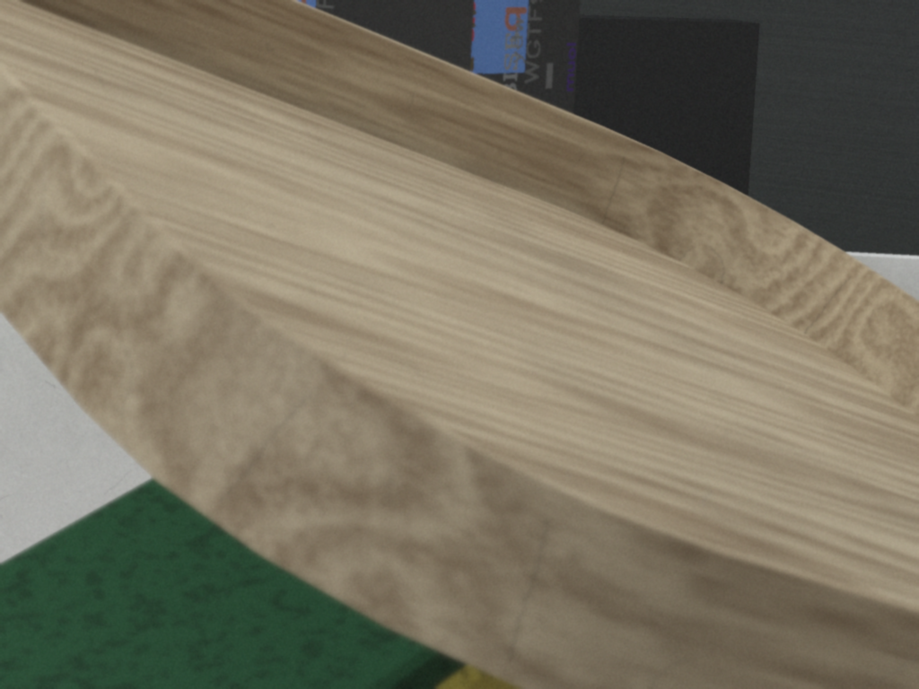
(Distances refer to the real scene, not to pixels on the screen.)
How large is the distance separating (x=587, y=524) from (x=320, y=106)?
245 millimetres

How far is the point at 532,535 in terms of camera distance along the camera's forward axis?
0.292 m

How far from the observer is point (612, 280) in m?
0.519

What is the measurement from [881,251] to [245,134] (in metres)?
3.161

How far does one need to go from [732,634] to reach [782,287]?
270 mm

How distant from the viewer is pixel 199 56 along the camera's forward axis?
20.07 inches

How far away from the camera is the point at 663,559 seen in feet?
0.974

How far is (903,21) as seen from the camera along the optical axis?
11.620ft

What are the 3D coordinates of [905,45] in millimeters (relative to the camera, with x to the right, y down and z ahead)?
(536, -360, 3543)

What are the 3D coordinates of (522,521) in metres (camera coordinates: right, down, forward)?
(0.006, 0.018, 0.292)

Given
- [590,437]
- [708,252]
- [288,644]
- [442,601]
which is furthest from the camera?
[708,252]

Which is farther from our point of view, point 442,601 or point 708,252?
point 708,252

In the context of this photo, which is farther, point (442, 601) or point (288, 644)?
point (288, 644)

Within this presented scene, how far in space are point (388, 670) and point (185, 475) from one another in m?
0.051

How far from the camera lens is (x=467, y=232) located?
493mm

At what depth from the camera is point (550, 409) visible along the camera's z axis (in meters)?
0.403

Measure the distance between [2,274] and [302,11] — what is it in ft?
0.635

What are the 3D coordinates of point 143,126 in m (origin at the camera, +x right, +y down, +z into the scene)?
(-0.048, -0.033, 0.443)

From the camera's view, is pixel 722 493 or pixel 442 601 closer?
pixel 442 601

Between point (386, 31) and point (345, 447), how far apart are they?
36.0 centimetres

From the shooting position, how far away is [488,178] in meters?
0.552

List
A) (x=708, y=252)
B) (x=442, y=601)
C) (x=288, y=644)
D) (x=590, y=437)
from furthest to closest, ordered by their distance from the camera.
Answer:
1. (x=708, y=252)
2. (x=590, y=437)
3. (x=288, y=644)
4. (x=442, y=601)

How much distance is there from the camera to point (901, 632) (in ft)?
1.043
